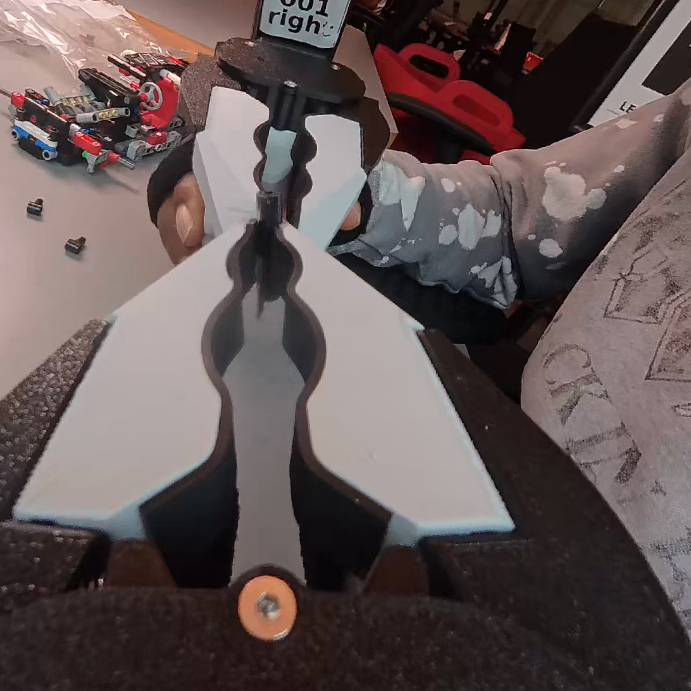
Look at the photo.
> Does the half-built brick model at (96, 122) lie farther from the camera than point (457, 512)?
Yep.
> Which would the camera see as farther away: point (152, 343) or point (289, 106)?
Point (289, 106).
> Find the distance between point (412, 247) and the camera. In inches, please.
16.0 inches.
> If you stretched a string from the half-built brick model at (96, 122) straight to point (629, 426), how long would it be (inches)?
15.7 inches.
